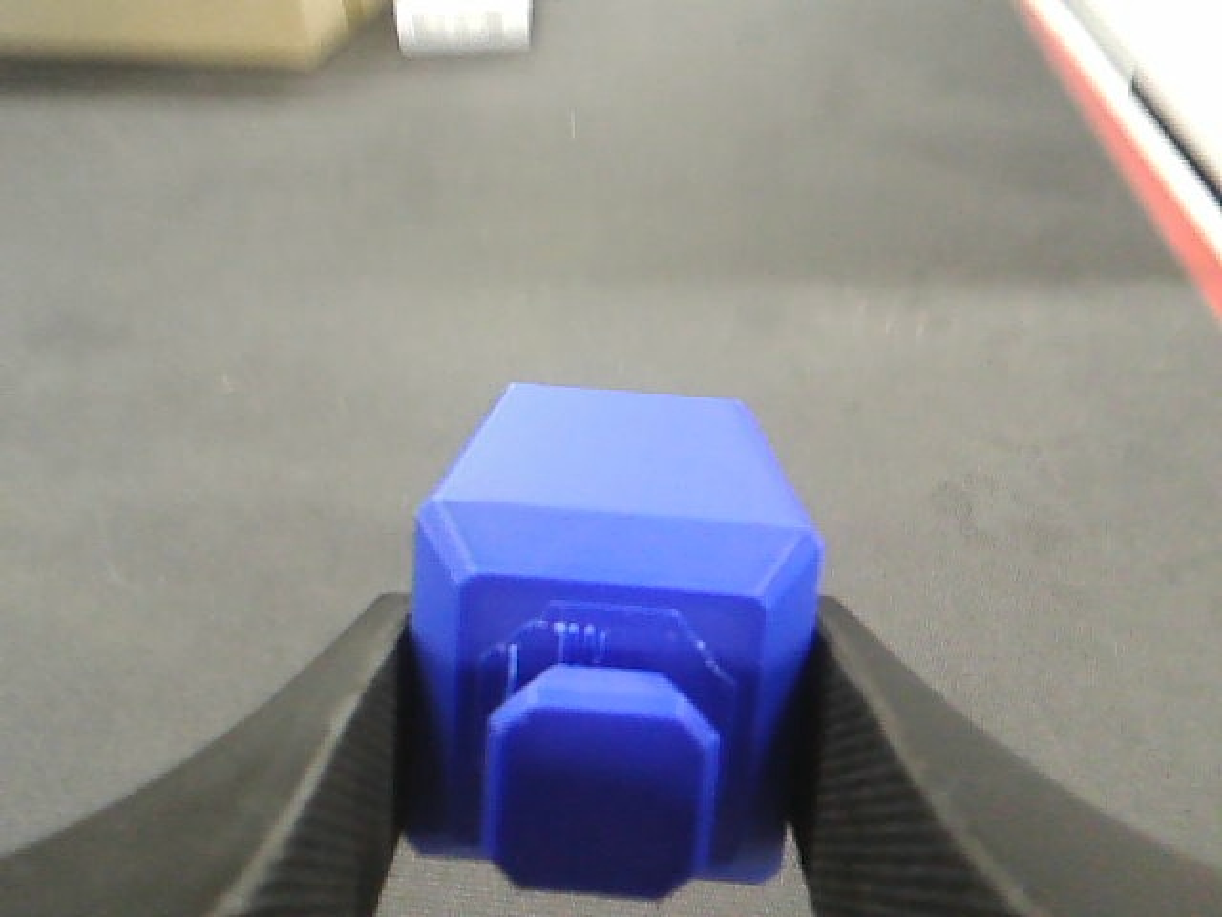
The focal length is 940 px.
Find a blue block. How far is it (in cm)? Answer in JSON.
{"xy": [621, 553], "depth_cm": 10.2}
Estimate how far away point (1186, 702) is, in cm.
39.1
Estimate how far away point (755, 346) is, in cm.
59.3
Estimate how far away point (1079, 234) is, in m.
0.686
